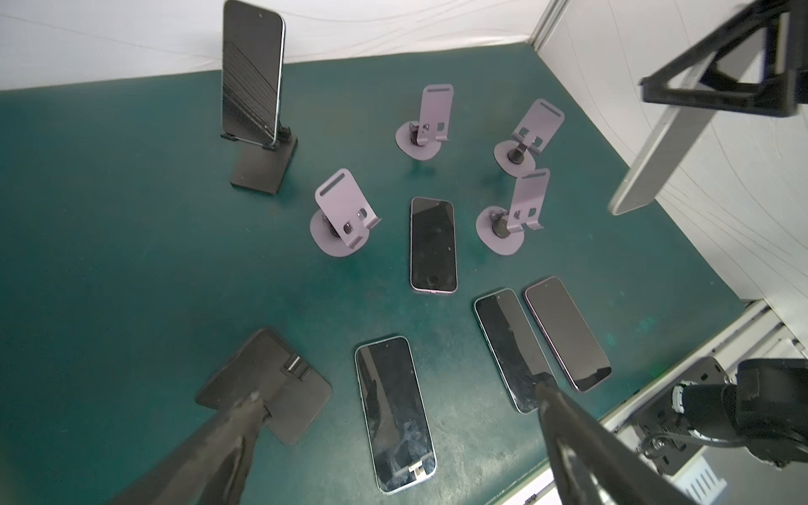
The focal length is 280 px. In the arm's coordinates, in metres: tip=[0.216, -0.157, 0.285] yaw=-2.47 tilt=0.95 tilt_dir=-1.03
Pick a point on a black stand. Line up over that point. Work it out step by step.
Black stand: pixel (261, 168)
Going straight down, the gripper lands at: (352, 399)
Error right in the image ≈ -0.160 m
Error up in the image ≈ 0.297 m
Image right, in the arm's axes = (cos(yaw), sin(yaw)) = (cos(-2.47), sin(-2.47)) = (-0.783, -0.622)
Image up, in the arm's axes = (-sin(yaw), cos(yaw)) = (0.622, -0.783)
Move = error right * image right + error up * image up = -0.160 * (-0.783, -0.622) + 0.297 * (0.622, -0.783) = (0.310, -0.133) m
Target = tip + move = (0.216, -0.157) + (0.310, -0.133) = (0.526, -0.290) m
Distance to move = sqrt(0.310^2 + (-0.133)^2) = 0.337 m
Already lined up (within 0.02 m)? 0.337 >= 0.02, so no
